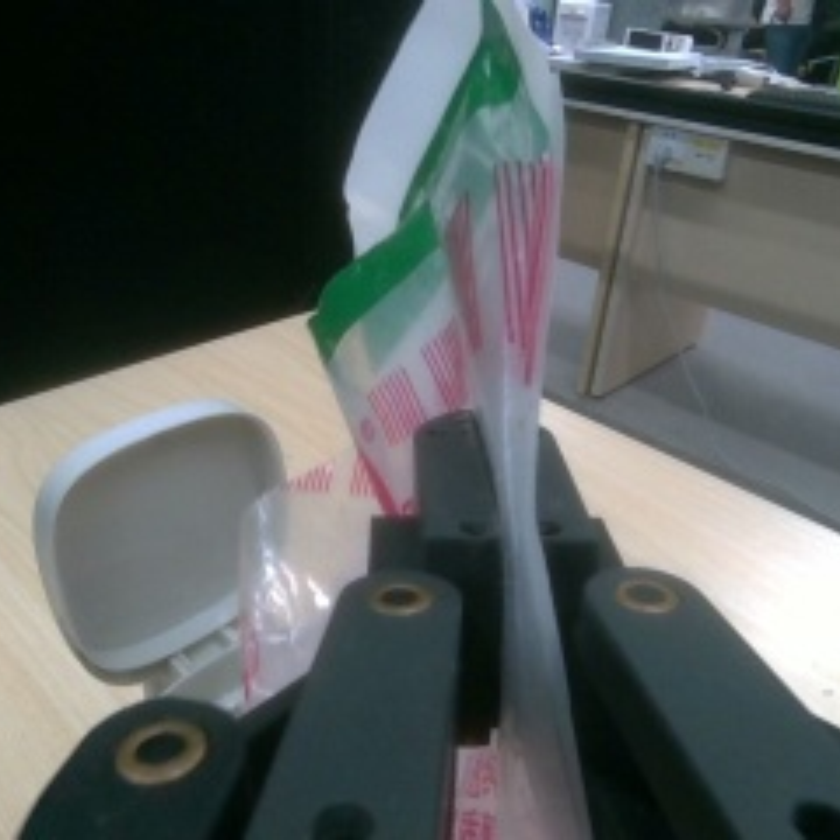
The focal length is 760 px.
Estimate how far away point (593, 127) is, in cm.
165.0
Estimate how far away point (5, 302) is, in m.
0.802
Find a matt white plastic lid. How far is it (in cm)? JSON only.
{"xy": [152, 491], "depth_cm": 21.2}
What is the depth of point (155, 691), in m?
0.236
